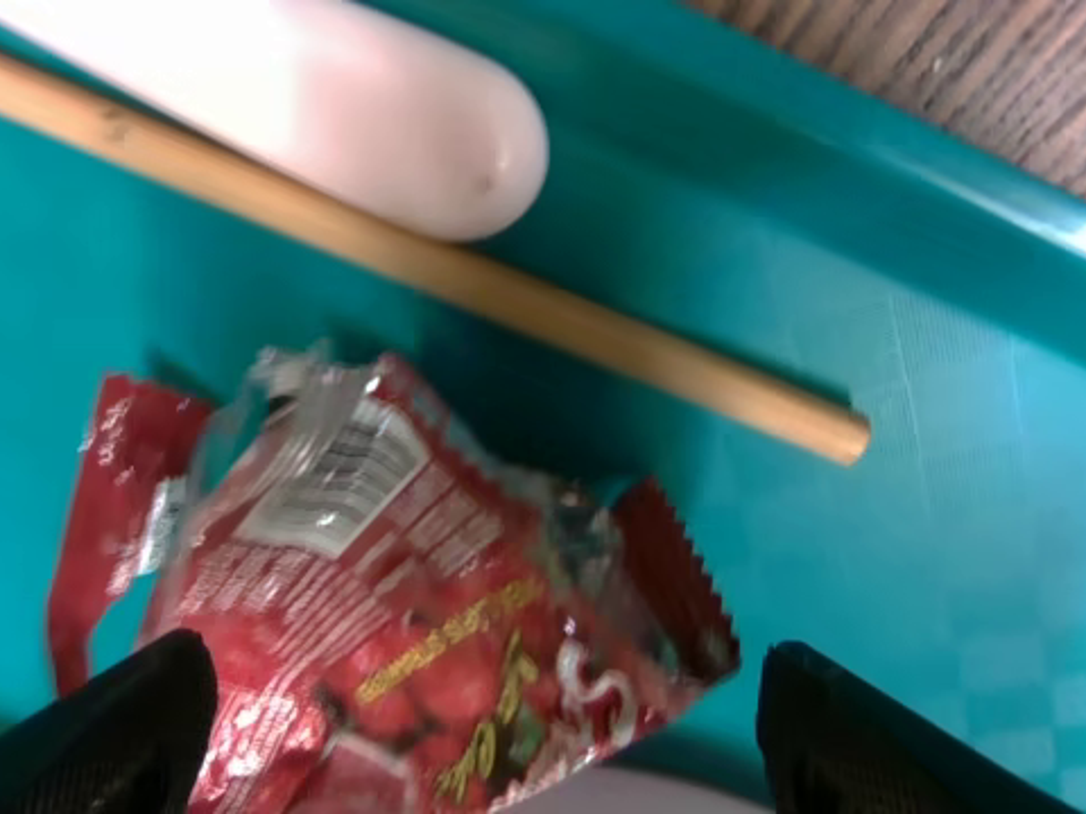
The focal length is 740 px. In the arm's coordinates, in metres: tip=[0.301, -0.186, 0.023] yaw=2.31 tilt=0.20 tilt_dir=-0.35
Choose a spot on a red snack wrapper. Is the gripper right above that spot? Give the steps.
Red snack wrapper: pixel (464, 625)
Where the gripper would land: (482, 668)
Error right in the picture: about -0.002 m
Error up in the picture: about 0.011 m
Picture right, in the arm's axes = (cos(yaw), sin(yaw)) = (cos(2.31), sin(2.31)) = (-0.674, 0.739)
Picture up, in the arm's axes = (-sin(yaw), cos(yaw)) = (-0.739, -0.674)
Move = error right * picture right + error up * picture up = -0.002 * (-0.674, 0.739) + 0.011 * (-0.739, -0.674) = (-0.007, -0.009) m
New position = tip + move = (0.301, -0.186) + (-0.007, -0.009) = (0.294, -0.195) m
Length of the move = sqrt((-0.007)^2 + (-0.009)^2) = 0.011 m
Lined up (within 0.02 m)? 0.011 < 0.02, so yes
